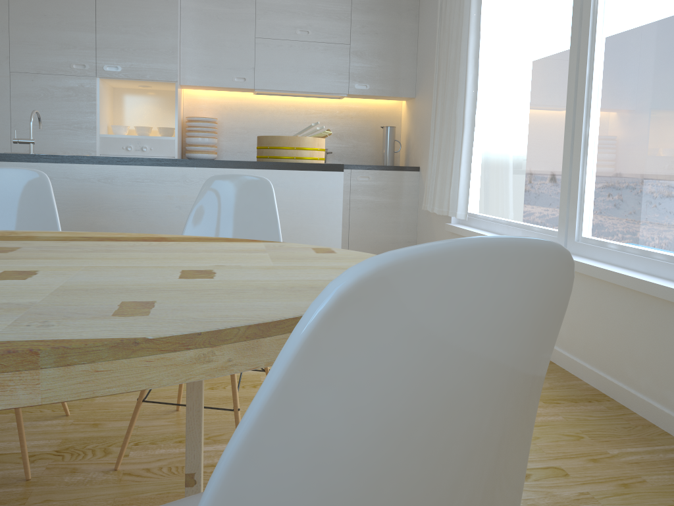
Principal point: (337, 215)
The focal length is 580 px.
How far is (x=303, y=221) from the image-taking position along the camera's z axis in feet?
9.84

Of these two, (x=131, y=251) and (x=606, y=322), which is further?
(x=606, y=322)

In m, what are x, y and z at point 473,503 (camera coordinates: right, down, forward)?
(0.12, 0.25, 0.50)

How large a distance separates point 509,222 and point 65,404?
2.57 meters

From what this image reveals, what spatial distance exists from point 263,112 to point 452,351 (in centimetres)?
502

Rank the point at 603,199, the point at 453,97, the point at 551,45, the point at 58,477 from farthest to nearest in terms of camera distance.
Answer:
the point at 453,97 > the point at 551,45 > the point at 603,199 > the point at 58,477

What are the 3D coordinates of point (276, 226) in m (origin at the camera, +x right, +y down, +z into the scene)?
(-0.22, 0.04, 2.09)

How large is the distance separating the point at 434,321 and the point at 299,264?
0.90 m

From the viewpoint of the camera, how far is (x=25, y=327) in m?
0.75

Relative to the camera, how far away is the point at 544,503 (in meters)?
1.67

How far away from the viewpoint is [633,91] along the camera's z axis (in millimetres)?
2511

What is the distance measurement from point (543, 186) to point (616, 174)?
61cm

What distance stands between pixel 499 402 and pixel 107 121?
4845mm

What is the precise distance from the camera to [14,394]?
661 millimetres

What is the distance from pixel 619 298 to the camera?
2443 millimetres

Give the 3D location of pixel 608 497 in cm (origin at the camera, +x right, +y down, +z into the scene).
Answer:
(80, 83, 171)

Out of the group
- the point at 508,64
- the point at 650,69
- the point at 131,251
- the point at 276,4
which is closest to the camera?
the point at 131,251

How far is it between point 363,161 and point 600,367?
327 centimetres

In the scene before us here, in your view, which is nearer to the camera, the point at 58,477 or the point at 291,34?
the point at 58,477

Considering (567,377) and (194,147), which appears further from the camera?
(194,147)

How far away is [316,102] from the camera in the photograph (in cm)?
534

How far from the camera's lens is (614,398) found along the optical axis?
245cm

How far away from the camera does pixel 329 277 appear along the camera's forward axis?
1.14 m
